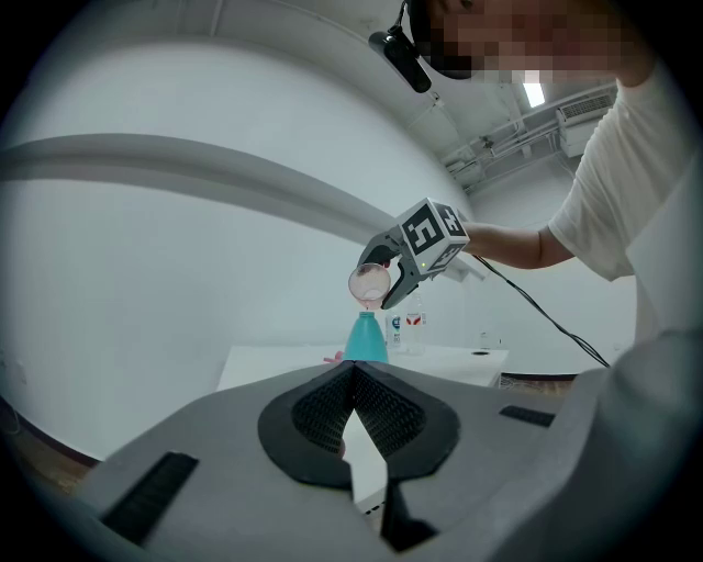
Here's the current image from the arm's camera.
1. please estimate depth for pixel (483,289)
Along the camera's viewing axis, pixel (483,289) is 223.3 cm out.
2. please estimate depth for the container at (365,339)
Along the camera's viewing axis, the container at (365,339) is 23.9 cm out.
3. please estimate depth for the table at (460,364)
Along the camera's viewing axis, the table at (460,364) is 39.7 cm out.
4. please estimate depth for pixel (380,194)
Along the camera's viewing axis, pixel (380,194) is 97.6 cm out.
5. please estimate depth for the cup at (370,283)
Along the camera's viewing axis, the cup at (370,283) is 30.7 cm out.
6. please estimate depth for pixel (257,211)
Along the camera's viewing axis, pixel (257,211) is 68.0 cm out.
